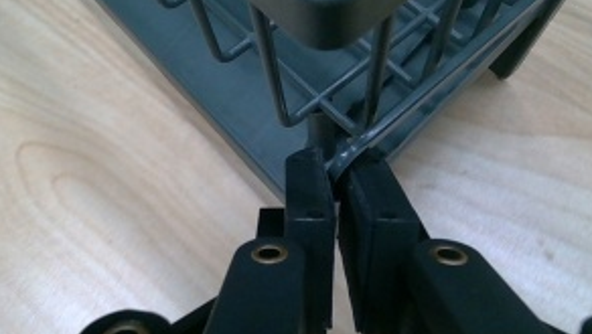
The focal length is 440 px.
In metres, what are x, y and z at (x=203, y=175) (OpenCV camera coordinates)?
(-0.033, 0.003, 0.156)

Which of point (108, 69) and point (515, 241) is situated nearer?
point (515, 241)

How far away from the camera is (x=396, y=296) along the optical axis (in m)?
0.078

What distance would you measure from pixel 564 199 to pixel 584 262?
0.81 inches

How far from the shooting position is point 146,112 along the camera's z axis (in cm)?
16.8

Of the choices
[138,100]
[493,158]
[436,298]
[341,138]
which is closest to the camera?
[436,298]

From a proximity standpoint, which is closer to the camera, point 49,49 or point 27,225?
point 27,225

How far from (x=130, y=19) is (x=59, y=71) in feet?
0.118

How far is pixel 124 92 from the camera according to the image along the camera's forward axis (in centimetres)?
17.3

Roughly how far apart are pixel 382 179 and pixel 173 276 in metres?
0.085

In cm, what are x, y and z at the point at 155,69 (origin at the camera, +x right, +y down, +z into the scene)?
(-5.6, -3.9, 17.6)

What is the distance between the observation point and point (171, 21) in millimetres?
180

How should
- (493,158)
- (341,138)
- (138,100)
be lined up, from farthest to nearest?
(138,100), (493,158), (341,138)

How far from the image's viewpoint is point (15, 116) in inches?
6.77

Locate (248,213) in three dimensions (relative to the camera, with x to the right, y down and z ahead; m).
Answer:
(-0.016, 0.016, 0.149)

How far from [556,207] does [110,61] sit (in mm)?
174

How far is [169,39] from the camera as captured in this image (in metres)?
0.175

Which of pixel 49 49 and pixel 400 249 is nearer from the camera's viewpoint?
pixel 400 249

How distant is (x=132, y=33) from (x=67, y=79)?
0.109 ft

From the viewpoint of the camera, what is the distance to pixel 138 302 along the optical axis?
14.0cm

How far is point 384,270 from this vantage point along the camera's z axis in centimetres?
7.7

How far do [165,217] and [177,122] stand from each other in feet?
0.122

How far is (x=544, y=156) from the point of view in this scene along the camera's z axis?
5.89 inches
